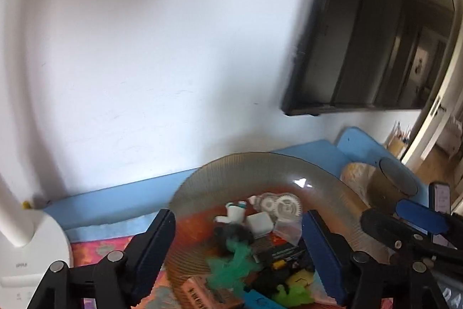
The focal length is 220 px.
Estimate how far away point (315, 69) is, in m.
0.227
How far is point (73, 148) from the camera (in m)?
0.228
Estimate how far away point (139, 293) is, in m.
0.060
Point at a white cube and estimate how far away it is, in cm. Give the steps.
Position in the image: (258, 223)
Endpoints: (256, 213), (264, 235)
Span in the image = √((264 - 256)² + (235 - 213)²) = 23 px
Real span ≈ 3.0 cm
Depth = focal length · real span / span in the image = 220 · 3.0 / 23 = 28.7 cm
